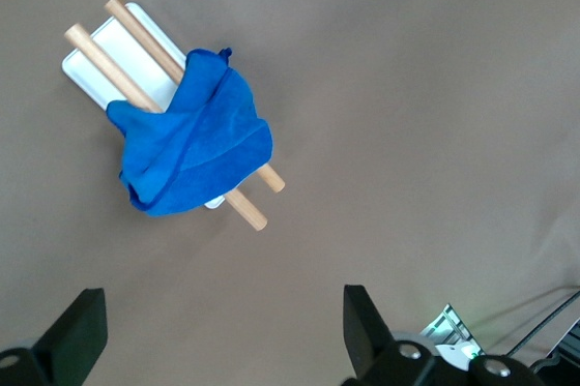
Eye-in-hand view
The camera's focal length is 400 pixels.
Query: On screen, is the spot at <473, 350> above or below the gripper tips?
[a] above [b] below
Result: b
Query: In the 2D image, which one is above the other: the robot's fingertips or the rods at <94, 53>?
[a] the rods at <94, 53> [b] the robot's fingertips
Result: a
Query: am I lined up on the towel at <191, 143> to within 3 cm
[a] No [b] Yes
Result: a
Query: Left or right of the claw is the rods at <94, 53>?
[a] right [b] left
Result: b
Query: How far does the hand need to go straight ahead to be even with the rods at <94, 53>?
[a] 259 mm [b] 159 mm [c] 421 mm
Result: b
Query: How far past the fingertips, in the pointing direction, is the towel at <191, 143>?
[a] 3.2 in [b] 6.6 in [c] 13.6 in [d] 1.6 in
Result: b
